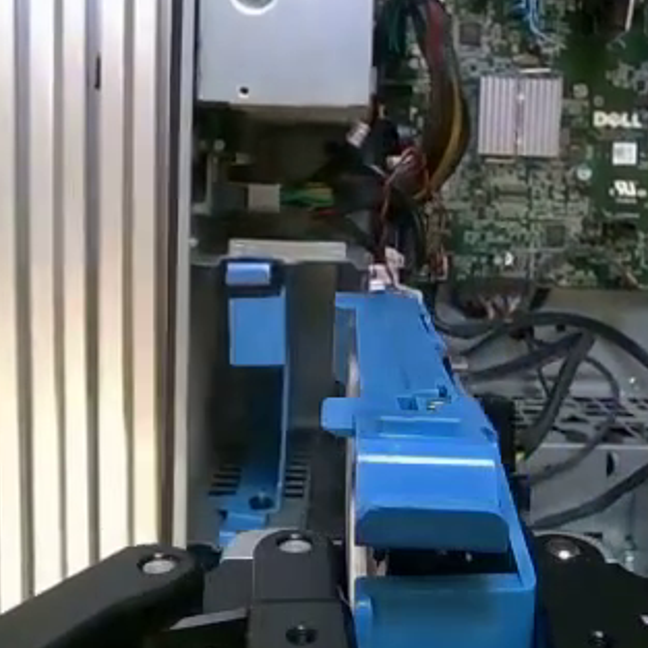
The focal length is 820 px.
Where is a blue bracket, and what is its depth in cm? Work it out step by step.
Position in the image: (448, 636)
Opposite edges: (352, 512), (507, 488)
Apparent size = √((507 - 352)² + (512 - 488)²) = 157 px
Physical size ≈ 2.0 cm
Distance from the camera = focal length · physical size / apparent size = 820 · 2.0 / 157 = 10.4 cm
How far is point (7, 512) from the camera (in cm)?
49.7
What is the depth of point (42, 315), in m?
0.49
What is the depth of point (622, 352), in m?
0.47
